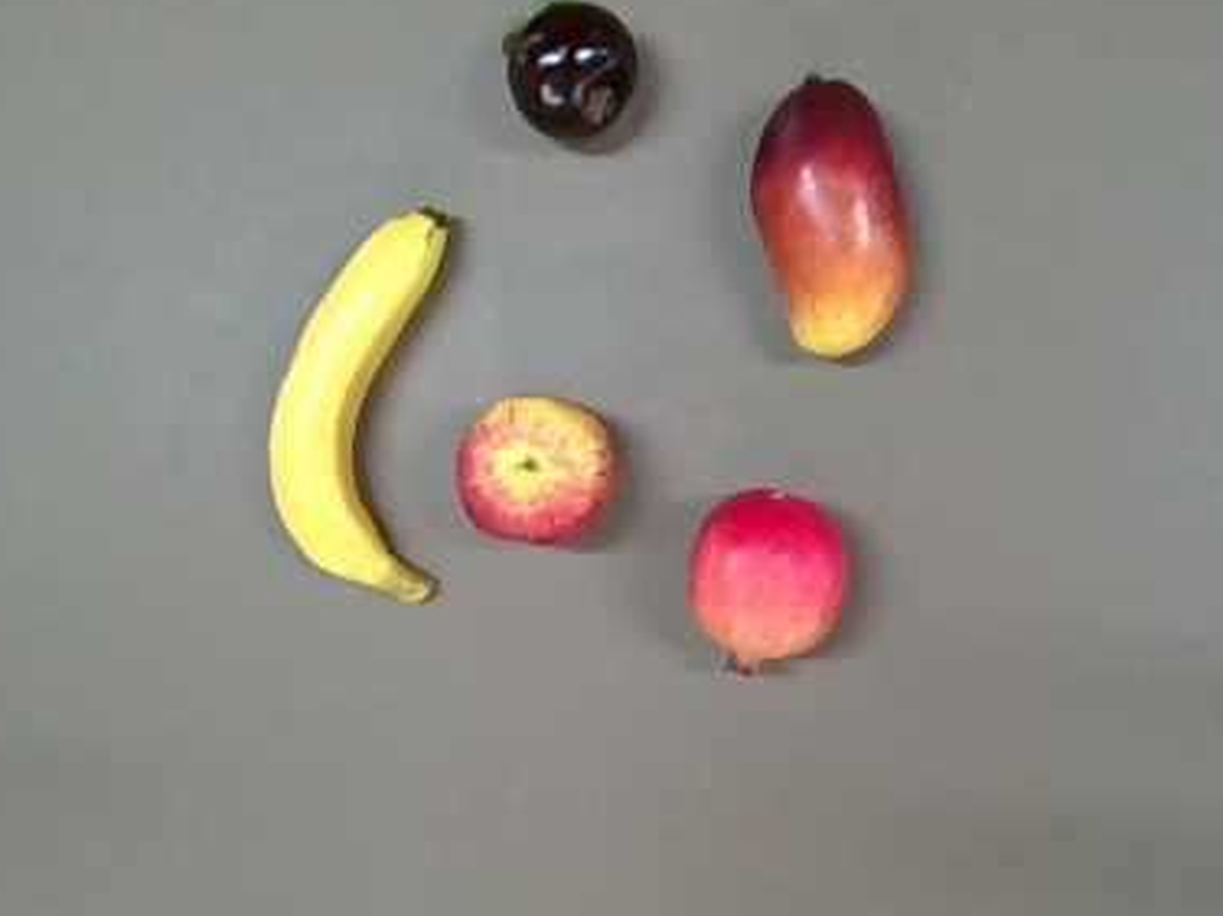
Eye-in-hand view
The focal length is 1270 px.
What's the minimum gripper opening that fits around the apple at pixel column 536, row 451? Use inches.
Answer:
2.8
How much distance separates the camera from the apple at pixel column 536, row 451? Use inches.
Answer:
22.6
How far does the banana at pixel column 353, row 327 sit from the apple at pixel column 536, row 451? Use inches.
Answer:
4.5
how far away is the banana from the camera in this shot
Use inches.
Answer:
23.8
